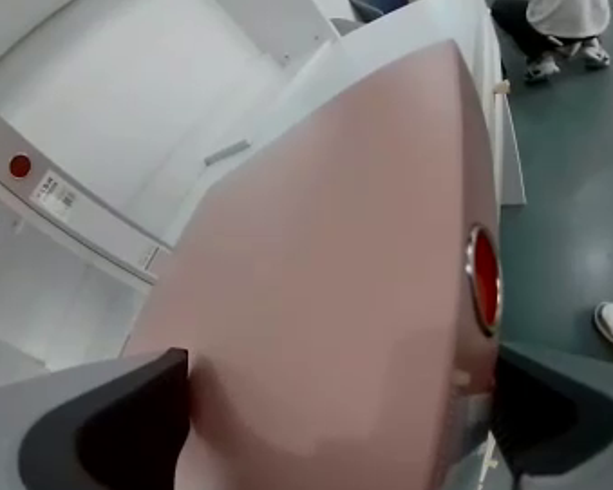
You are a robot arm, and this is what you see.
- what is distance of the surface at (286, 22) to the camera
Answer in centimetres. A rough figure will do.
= 60
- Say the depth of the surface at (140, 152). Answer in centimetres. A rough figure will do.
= 54
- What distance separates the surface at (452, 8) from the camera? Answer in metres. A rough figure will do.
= 0.34
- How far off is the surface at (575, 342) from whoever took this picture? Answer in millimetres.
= 544
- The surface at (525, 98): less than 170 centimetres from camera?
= yes
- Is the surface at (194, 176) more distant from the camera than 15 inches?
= yes
